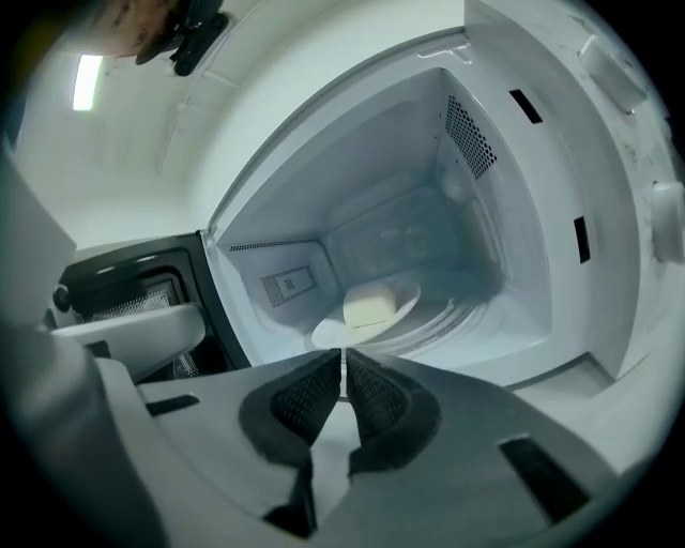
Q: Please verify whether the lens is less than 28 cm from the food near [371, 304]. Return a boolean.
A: True
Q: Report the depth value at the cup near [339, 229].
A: Not in the image
